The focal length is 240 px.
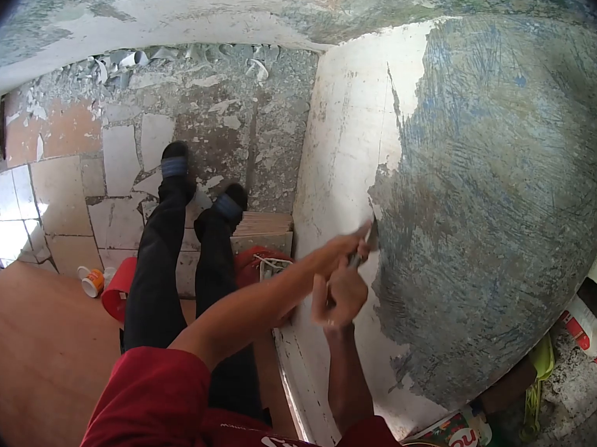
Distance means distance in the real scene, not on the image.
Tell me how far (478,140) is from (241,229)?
0.787m

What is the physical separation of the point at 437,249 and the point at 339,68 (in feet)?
1.810

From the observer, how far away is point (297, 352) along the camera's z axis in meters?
0.845

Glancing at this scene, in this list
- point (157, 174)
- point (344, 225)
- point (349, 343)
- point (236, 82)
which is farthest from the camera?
point (157, 174)

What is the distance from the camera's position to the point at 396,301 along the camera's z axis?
1.225ft

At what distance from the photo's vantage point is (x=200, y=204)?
92.0 centimetres

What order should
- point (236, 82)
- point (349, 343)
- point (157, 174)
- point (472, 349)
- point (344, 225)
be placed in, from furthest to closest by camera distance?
1. point (157, 174)
2. point (236, 82)
3. point (344, 225)
4. point (349, 343)
5. point (472, 349)

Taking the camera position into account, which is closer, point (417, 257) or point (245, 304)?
point (245, 304)

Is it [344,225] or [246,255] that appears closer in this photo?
[344,225]

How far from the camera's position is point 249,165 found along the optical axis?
2.903 ft

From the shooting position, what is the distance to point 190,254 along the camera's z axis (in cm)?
101.9

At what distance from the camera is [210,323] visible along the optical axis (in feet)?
0.862

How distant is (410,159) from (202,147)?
742 mm

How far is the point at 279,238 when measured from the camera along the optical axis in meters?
0.863

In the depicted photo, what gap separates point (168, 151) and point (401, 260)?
82.9 cm

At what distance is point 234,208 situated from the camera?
909 millimetres

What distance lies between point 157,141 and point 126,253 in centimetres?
57.2

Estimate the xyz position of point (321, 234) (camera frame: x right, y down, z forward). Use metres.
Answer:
(0.067, 0.031, 0.695)

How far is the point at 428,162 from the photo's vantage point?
1.023 ft

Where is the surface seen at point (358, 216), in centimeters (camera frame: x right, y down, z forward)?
(12.8, -1.6, 50.1)

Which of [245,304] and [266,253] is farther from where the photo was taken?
[266,253]

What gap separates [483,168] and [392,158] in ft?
0.608

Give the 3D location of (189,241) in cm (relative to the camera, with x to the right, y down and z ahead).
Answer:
(-48.0, 7.4, 97.4)
